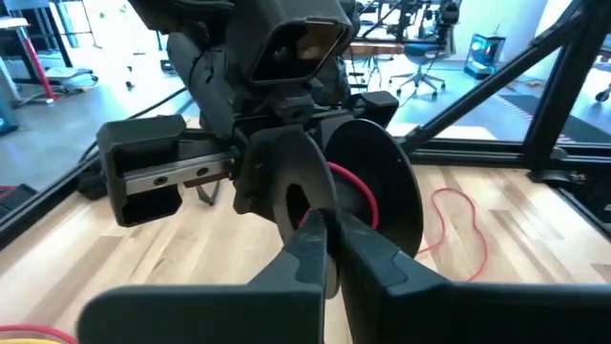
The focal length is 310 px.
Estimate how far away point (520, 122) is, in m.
2.852
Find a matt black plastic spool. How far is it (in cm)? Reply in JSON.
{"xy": [364, 149], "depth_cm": 14.7}
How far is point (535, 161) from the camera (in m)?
0.527
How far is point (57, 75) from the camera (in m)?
3.738
